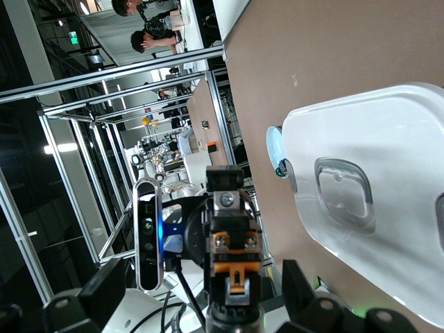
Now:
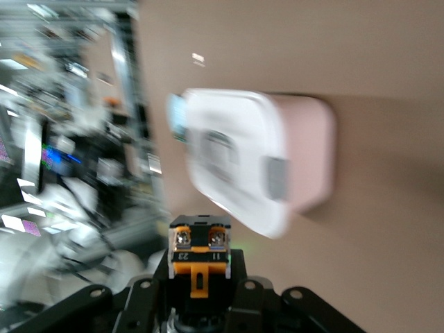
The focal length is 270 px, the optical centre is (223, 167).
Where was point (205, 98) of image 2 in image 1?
[316, 115]
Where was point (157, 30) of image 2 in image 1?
[250, 64]
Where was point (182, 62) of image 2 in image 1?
[279, 88]
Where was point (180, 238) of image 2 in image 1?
moved
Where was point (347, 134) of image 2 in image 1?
out of view
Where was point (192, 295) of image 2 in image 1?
moved
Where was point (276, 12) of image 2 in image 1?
out of view
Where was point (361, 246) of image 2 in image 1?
out of view
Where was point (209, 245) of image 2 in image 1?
moved
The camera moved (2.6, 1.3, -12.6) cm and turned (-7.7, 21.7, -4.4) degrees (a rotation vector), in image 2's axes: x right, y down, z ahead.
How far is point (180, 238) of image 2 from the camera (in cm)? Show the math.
Match in image 1: it moved, so can't triangulate
Depth by eye ≈ 12.5 cm
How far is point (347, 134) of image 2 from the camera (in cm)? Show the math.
Match in image 1: out of view, so can't triangulate
Depth by eye ≈ 43.4 cm
